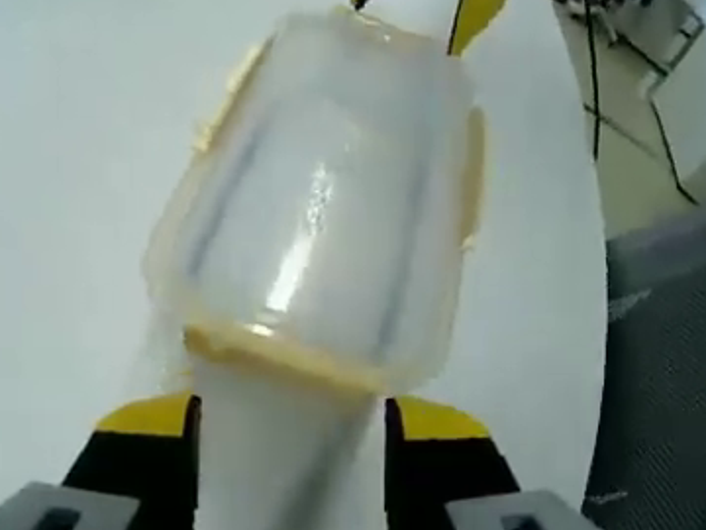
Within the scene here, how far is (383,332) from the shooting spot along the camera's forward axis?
0.212 meters

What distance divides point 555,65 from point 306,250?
365mm

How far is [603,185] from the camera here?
1.709m

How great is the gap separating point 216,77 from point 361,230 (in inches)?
5.59

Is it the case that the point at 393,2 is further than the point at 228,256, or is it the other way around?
the point at 393,2

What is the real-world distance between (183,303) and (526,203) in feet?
0.766

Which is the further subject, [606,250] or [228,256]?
[606,250]

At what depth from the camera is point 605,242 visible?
30.0cm

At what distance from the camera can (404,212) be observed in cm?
24.3

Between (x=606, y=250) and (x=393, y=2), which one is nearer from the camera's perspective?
(x=606, y=250)

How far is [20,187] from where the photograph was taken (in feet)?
0.587

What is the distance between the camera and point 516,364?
227 mm

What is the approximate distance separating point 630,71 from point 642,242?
3.264m

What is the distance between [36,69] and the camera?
0.208 metres

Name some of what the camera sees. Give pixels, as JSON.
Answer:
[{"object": "yellow latch", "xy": [261, 352]}, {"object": "clear plastic food container", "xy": [320, 201]}]

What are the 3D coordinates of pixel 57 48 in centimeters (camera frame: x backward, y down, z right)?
(-22.0, -15.8, -21.9)

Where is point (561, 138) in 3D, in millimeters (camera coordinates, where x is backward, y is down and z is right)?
(-325, -104, 191)

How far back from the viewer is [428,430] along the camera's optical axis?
9.2cm
